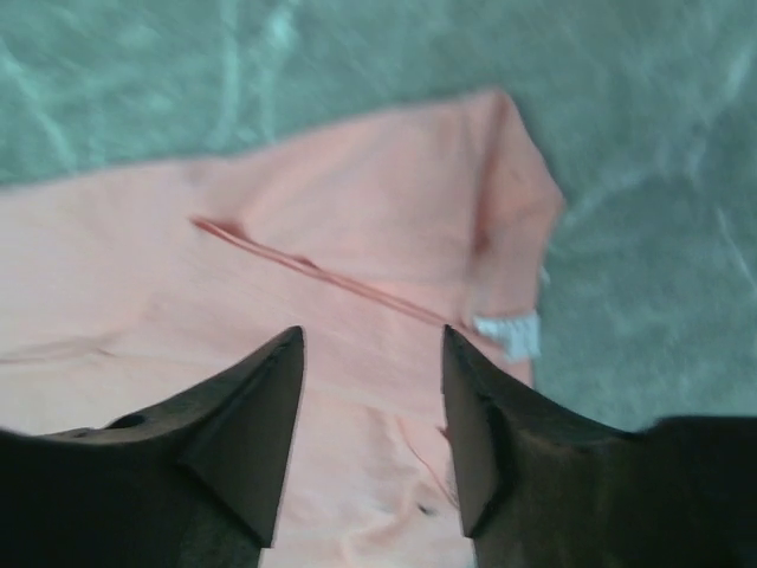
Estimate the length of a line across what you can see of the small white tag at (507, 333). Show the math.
Actual size: about 2.4 cm
Opposite edges: (506, 318), (509, 361)
Size in pixels = sqrt((509 - 506)^2 + (361 - 318)^2) = 43 px
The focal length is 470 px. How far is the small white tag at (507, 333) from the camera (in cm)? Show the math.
Depth = focal length * actual size / size in pixels = 470 * 2.4 / 43 = 26.2 cm
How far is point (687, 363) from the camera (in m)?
0.25
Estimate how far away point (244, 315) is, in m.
0.27
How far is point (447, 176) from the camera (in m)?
0.24
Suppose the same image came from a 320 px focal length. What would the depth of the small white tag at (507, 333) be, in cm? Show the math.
Depth = focal length * actual size / size in pixels = 320 * 2.4 / 43 = 17.9 cm
